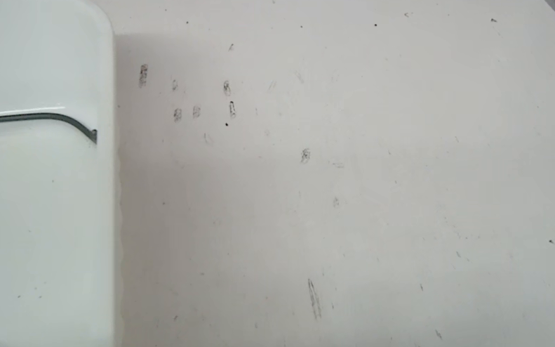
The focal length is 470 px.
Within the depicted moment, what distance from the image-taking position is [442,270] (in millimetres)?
224

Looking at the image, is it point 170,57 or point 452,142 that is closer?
point 452,142

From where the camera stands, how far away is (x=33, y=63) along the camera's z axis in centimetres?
26.9

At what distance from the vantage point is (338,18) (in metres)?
0.372

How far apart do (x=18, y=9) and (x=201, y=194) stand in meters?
0.140

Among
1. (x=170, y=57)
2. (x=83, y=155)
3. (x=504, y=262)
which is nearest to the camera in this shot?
(x=504, y=262)

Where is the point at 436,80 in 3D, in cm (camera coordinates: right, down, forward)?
(11.2, -6.2, 31.9)

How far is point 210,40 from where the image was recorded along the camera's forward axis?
0.351 meters

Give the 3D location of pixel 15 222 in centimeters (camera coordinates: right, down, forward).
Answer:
(-12.8, 2.2, 23.8)

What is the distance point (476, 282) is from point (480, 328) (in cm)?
2.1

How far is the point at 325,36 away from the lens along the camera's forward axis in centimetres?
35.7

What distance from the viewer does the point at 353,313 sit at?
0.211 meters

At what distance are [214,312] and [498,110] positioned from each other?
214mm

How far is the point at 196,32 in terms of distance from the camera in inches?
14.14

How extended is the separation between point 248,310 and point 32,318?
91 millimetres

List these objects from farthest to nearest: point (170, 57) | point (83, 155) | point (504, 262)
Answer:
point (170, 57) > point (83, 155) > point (504, 262)

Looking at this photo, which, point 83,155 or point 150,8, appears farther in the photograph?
point 150,8

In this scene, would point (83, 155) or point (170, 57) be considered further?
point (170, 57)

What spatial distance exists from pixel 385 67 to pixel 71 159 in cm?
21.3

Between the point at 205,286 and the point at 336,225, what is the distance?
0.070 m

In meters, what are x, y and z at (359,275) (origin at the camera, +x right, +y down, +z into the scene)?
(0.039, 0.043, 0.223)

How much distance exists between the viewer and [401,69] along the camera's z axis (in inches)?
12.84

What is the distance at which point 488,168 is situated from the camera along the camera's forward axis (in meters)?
0.266
